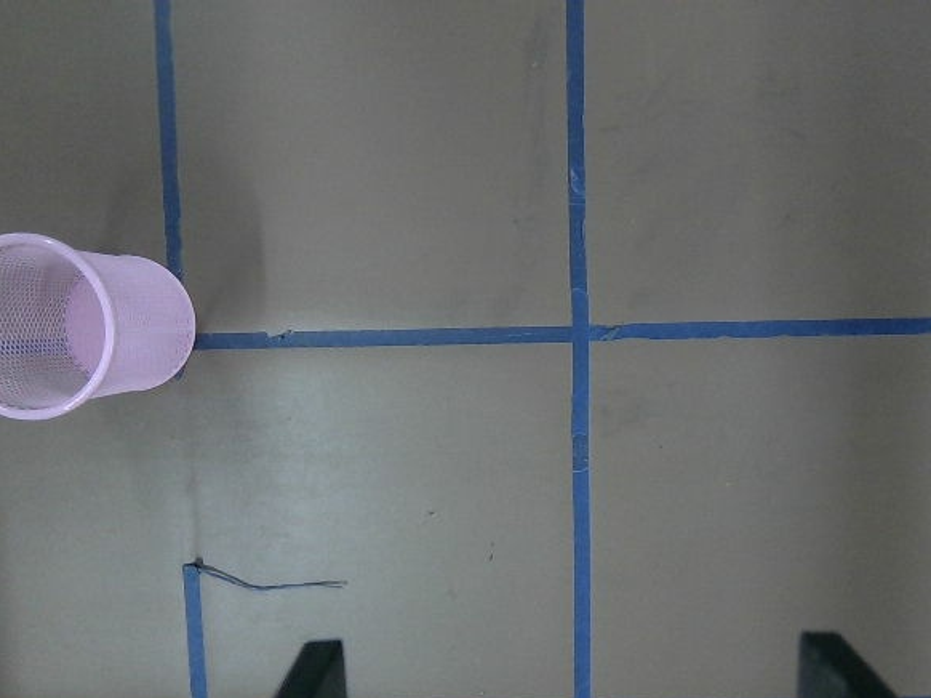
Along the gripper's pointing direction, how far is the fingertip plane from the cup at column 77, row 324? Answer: Measured along the approach axis, the fingertips are short of the cup at column 77, row 324 by 30cm.
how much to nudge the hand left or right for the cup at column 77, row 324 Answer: The lateral offset of the cup at column 77, row 324 from the gripper fingertips is 28cm left.
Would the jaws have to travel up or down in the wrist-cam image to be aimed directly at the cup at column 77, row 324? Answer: In image space, the end effector points at the cup at column 77, row 324 after moving up.
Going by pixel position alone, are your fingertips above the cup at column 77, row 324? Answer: No.
